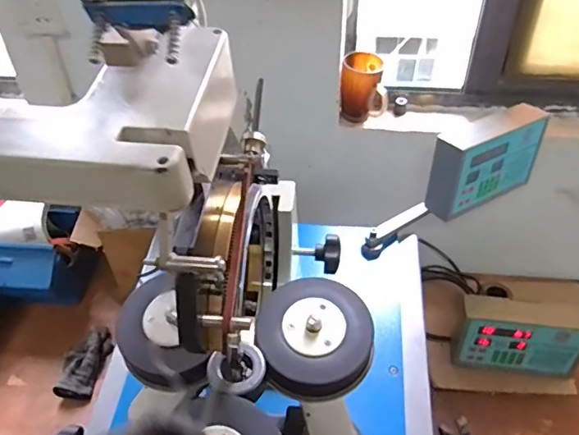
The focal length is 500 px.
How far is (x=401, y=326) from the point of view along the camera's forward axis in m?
0.810

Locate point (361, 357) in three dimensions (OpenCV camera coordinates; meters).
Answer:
(0.077, 0.151, 0.535)

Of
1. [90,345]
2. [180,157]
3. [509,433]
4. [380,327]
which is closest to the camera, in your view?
[180,157]

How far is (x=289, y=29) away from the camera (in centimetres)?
91.5

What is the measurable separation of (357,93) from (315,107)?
0.308 feet

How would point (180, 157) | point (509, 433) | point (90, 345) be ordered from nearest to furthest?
point (180, 157) → point (509, 433) → point (90, 345)

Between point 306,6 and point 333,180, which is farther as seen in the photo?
point 333,180

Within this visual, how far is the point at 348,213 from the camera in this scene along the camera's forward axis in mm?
1046

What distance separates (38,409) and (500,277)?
3.306 ft

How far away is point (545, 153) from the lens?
0.960 meters

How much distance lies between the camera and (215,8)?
88.3cm

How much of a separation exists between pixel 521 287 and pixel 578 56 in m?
0.485

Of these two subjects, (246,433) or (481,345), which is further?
(481,345)

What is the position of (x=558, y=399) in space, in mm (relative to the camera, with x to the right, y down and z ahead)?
(511, 346, 945)

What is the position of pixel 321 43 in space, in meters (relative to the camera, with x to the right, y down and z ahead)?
(0.060, -0.323, 0.923)

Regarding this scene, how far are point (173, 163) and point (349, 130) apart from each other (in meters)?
0.781

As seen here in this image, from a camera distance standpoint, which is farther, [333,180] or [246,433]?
[333,180]

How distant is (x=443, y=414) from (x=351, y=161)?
20.25 inches

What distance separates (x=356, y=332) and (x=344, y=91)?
21.27 inches

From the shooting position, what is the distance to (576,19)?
922mm

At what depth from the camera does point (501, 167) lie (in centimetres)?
87.8

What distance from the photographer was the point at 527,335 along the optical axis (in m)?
0.913

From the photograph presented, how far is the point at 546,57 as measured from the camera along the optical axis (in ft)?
3.164
